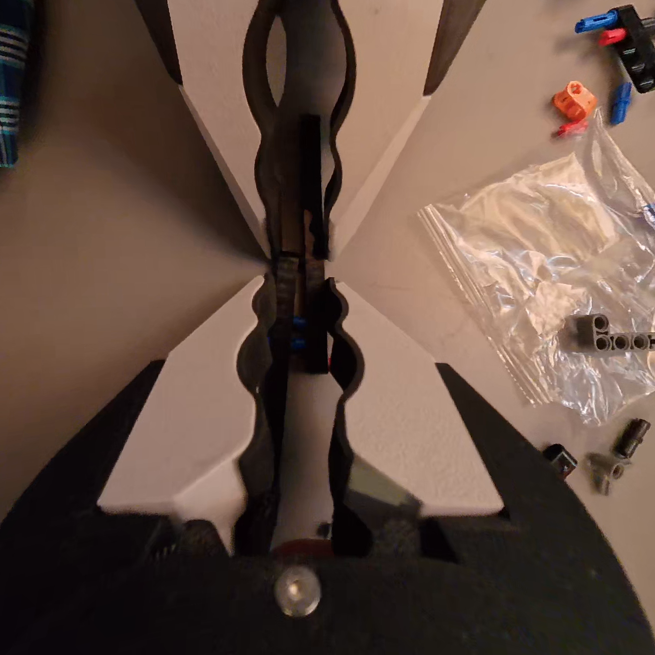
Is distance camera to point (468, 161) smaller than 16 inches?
yes
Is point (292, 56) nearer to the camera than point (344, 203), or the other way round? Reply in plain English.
In the comparison between point (344, 203) and point (292, 56), the closer to the camera is point (344, 203).
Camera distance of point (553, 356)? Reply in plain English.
Point (553, 356) sits 7 inches from the camera.
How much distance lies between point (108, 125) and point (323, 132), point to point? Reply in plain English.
In the real scene, point (108, 125) and point (323, 132) are separated by 3 inches, point to point.
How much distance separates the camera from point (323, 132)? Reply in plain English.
Along the camera's viewing axis, point (323, 132) is 6 inches out.
